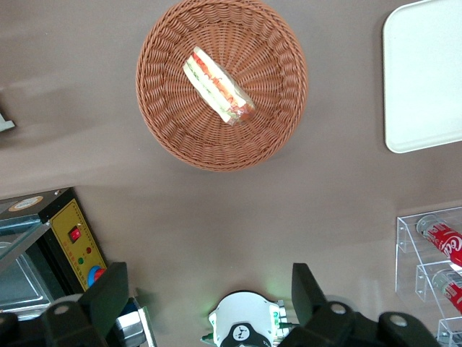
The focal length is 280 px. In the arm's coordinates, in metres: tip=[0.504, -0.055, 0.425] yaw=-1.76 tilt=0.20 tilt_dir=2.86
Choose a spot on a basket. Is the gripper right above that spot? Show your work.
Basket: at (242, 34)
Going straight down, the gripper lands at: (228, 129)
Offset right in the image ~ 0.027 m
Offset up in the image ~ 0.166 m
Image right, in the arm's axes = (cos(yaw), sin(yaw)) = (cos(-1.76), sin(-1.76)) = (-0.188, -0.982)
Image up, in the arm's axes = (-sin(yaw), cos(yaw)) = (0.982, -0.188)
Move = offset right * image right + offset up * image up = 0.027 * (-0.188, -0.982) + 0.166 * (0.982, -0.188) = (0.158, -0.058) m
Goal = tip + move = (0.504, -0.055) + (0.158, -0.058) = (0.662, -0.113) m
Length of the move = sqrt(0.158**2 + (-0.058)**2) = 0.168 m
Lined up (within 0.02 m)? 0.168 >= 0.02, so no
